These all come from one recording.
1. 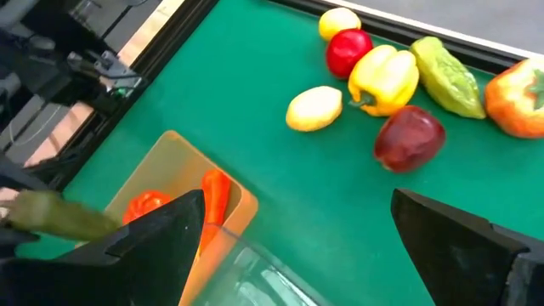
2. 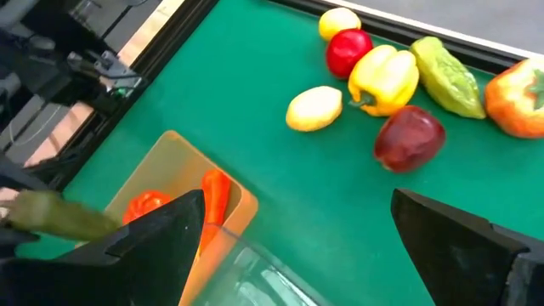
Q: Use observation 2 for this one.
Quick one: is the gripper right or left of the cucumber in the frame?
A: right
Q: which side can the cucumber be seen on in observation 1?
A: left
